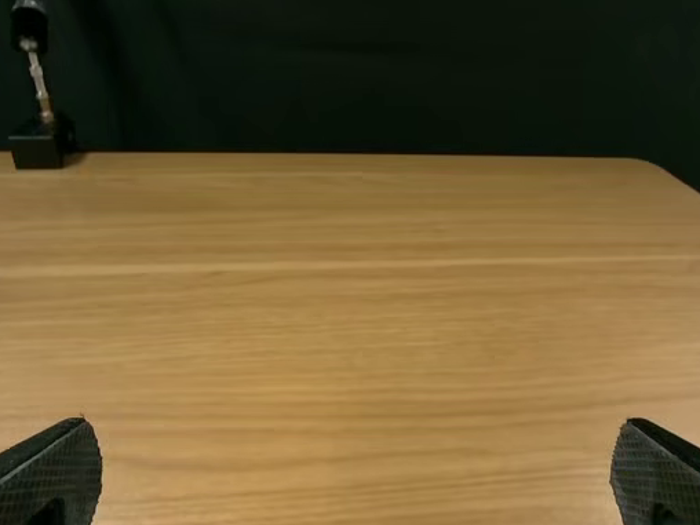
Distance of pixel (17, 87) relative to pixel (681, 387) in millimetres? No need to be exact. Spell it out.
=> Seven hundred seventy-two millimetres
Distance of pixel (314, 403) relative to the dark curtain at (404, 31) in millimetres? No need to be exact. Spell it out.
=> Five hundred eighteen millimetres
Distance of pixel (145, 460) relative to pixel (279, 262) in millimetres? No need to be exact. Spell it out.
=> One hundred ninety-one millimetres
Distance of pixel (633, 212) relative to pixel (177, 416) in millimetres? No need to be exact. Spell it out.
=> Four hundred seventy-one millimetres
I need to know which of the dark curtain at (404, 31) and pixel (314, 403) is farther from the camera.
=> The dark curtain at (404, 31)
Depth of pixel (633, 212) from the viewer in millimetres? No need to be exact. Spell it out.
=> Five hundred thirty-five millimetres
Is the separation between pixel (279, 262) and the camera under 800 millimetres?
=> Yes
Depth estimate for pixel (145, 460), please. Give it in millimetres. No need to be exact. Spell it out.
=> Two hundred sixty-five millimetres
